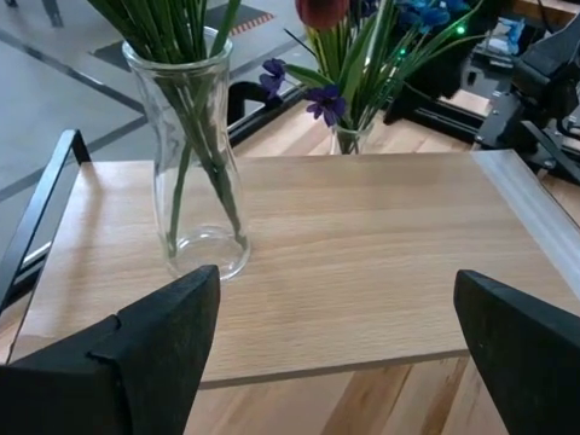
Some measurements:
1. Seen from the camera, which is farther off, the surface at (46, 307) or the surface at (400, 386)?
The surface at (400, 386) is deeper.
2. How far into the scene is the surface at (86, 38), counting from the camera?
It's 282 cm away.
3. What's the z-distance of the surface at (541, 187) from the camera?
It's roughly 35 cm from the lens.
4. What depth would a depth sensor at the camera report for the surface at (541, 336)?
7 cm.
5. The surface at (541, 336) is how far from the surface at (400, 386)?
That's roughly 33 cm.
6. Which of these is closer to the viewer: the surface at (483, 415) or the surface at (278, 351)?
The surface at (278, 351) is closer to the camera.
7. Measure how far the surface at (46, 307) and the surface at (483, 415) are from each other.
Estimated: 37 cm.
